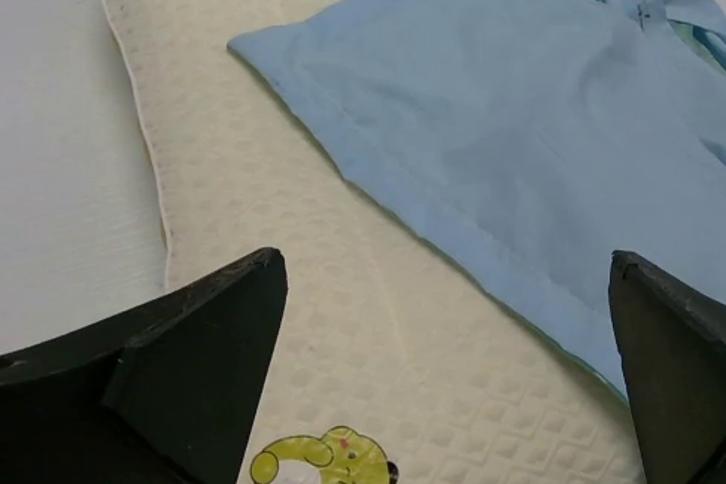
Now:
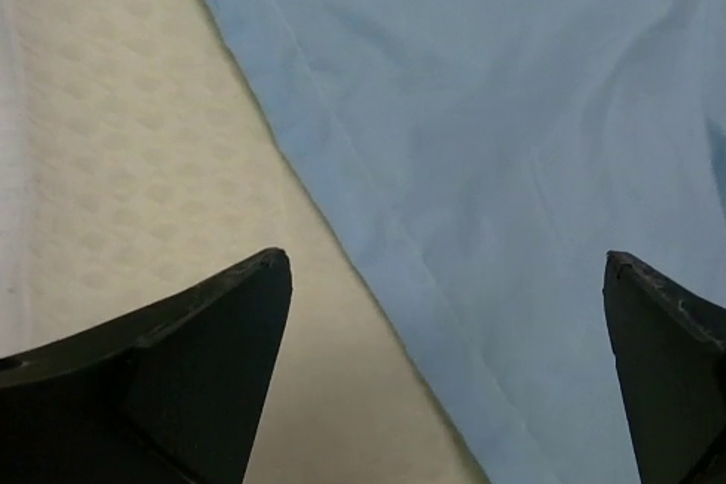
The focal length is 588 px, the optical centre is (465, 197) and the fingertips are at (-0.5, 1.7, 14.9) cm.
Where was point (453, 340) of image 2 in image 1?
[523, 273]
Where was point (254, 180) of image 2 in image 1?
[330, 198]
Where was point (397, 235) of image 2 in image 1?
[451, 215]
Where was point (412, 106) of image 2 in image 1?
[437, 132]
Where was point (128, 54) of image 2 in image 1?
[228, 131]
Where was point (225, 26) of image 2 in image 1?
[292, 102]
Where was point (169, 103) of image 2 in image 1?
[260, 155]
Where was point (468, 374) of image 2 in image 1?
[545, 295]
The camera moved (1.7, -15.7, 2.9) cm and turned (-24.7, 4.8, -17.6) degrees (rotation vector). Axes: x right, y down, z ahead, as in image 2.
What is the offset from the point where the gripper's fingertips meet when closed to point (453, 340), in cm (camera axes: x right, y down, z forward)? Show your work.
Same point in image 1: (523, 273)
Lens distortion: small
With the camera's turn undone = (523, 273) rotated by (24.7, -4.8, 17.6) degrees = (488, 25)
Shift in y = 25 - 340 = -315 px
Pixels from centre = 25 - 197 = -172 px
Depth = (focal length * move down - pixels from centre * move ahead) / shift = (588 * (-15.7) - (-172) * 2.9) / (-315) = (-9231.6 - (-498.8)) / (-315) = -8732.8 / (-315) = 27.7 cm
Right of the camera = (x - centre x) * depth / focal length = (453 - 465) * 27.7 / 588 = -0.6 cm
Down from the camera = (y - centre y) * depth / focal length = (340 - 197) * 27.7 / 588 = 6.7 cm
Offset = (right, down, depth) - fingertips = (-0.6, 6.7, 27.7) - (-0.5, 1.7, 14.9) = (-0.1, 5.0, 12.8) cm
Between the fingers? no
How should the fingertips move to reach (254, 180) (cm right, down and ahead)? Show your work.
Same point in image 1: (330, 198)
Lens distortion: small
With the camera's turn undone = (330, 198) rotated by (24.7, -4.8, 17.6) degrees = (307, -130)
Shift in y = -130 - 180 = -310 px
Pixels from centre = -130 - 197 = -327 px
Depth = (focal length * move down - pixels from centre * move ahead) / shift = (588 * (-15.7) - (-327) * 2.9) / (-310) = (-9231.6 - (-948.3)) / (-310) = -8283.3 / (-310) = 26.7 cm
Right of the camera = (x - centre x) * depth / focal length = (254 - 465) * 26.7 / 588 = -9.6 cm
Down from the camera = (y - centre y) * depth / focal length = (180 - 197) * 26.7 / 588 = -0.8 cm
Offset = (right, down, depth) - fingertips = (-9.6, -0.8, 26.7) - (-0.5, 1.7, 14.9) = (-9.1, -2.5, 11.8) cm
Between the fingers? no
